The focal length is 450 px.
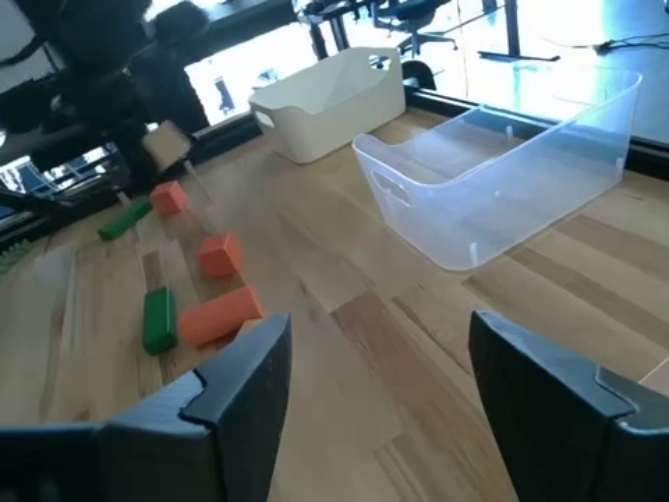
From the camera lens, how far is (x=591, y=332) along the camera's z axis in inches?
10.57

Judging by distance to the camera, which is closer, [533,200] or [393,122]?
[533,200]

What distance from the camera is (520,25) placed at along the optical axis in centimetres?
304.4

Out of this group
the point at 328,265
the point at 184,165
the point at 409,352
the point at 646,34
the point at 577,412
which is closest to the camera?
the point at 577,412

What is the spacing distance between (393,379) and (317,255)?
0.546 feet

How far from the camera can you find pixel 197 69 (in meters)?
1.076

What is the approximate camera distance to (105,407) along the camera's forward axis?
0.341 meters

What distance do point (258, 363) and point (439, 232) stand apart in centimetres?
26.5

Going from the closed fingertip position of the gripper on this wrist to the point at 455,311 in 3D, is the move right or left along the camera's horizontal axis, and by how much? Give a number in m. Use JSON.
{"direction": "right", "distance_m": 0.072}

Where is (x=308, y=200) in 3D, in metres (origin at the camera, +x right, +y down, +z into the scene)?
(-0.029, -0.058, 0.520)

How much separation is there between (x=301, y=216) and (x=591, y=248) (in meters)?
0.279

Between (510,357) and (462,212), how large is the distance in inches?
9.33

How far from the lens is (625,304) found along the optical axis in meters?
0.277

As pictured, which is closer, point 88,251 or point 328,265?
point 328,265

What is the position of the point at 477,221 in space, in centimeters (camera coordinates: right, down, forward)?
(10.1, -2.1, 31.9)

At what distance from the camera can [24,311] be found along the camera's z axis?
19.84 inches

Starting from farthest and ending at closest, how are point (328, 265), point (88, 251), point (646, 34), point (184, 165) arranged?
point (646, 34), point (184, 165), point (88, 251), point (328, 265)

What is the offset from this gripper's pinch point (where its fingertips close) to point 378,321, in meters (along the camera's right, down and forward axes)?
(0.020, 0.033, 0.222)

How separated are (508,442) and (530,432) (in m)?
0.010

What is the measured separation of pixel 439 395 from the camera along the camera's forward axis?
10.48 inches

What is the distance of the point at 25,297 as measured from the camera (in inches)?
20.93

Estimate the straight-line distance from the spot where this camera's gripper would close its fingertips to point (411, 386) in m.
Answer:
0.183

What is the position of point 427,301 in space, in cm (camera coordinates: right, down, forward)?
(6.8, 3.7, 33.2)

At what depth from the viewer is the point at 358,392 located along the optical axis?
0.285m

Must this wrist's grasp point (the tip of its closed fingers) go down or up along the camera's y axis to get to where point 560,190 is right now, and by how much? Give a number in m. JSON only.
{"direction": "up", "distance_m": 0.065}

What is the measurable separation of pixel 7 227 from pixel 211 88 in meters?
0.590

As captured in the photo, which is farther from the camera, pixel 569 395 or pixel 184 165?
pixel 184 165
